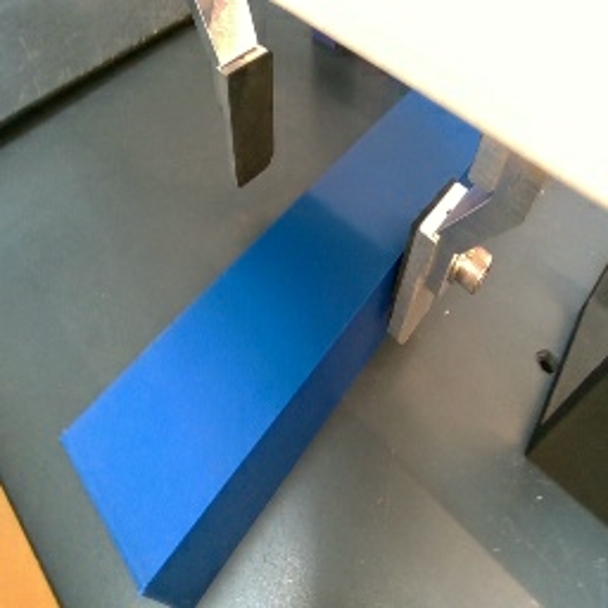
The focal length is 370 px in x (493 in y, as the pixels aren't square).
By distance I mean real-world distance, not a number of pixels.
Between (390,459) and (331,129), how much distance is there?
142 millimetres

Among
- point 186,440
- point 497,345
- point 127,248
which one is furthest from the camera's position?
point 127,248

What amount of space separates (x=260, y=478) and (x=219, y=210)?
110mm

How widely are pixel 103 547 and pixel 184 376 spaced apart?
5.7 centimetres

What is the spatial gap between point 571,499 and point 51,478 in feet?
0.553

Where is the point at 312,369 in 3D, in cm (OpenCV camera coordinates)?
(0.4, 1.2, 9.6)

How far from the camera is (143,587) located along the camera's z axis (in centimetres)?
7.3

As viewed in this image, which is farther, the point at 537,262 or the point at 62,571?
the point at 537,262

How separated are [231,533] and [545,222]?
16.8 cm

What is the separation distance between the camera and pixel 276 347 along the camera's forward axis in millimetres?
99

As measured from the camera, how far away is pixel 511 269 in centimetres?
15.8

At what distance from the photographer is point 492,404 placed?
130mm

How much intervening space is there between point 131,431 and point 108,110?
0.195 m

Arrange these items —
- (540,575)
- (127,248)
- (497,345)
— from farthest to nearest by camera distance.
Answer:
(127,248)
(497,345)
(540,575)

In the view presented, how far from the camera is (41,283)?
163 mm

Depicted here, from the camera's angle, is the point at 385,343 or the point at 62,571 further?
the point at 385,343

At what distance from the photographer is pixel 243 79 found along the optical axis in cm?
12.7

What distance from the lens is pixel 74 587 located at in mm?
109

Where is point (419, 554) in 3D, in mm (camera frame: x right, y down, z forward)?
(36, 55, 110)

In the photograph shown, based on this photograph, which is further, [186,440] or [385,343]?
[385,343]

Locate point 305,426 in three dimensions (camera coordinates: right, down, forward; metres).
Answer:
(0.003, 0.027, 0.112)

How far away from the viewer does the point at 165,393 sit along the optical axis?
0.089m

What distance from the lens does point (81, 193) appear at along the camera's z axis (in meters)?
0.190
